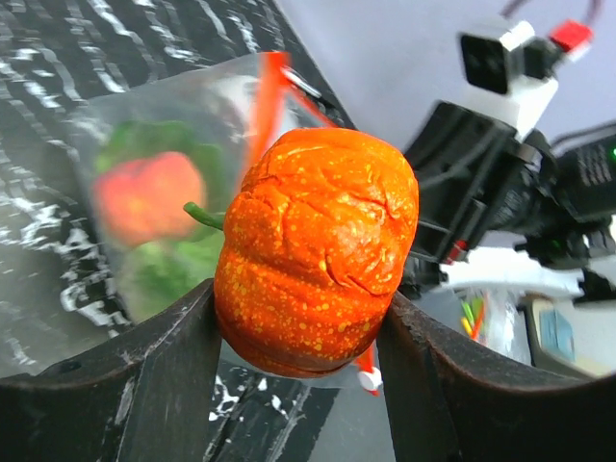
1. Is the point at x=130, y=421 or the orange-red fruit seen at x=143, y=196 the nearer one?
Looks like the point at x=130, y=421.
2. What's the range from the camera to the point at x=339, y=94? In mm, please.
Close to 736 millimeters.
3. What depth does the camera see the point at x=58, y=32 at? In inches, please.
I'd say 16.0 inches.
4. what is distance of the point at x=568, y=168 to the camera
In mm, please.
That's 293 millimeters.
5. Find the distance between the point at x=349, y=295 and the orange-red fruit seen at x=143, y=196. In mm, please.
About 222 millimeters.
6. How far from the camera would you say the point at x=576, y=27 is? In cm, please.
It's 25.4 centimeters away.
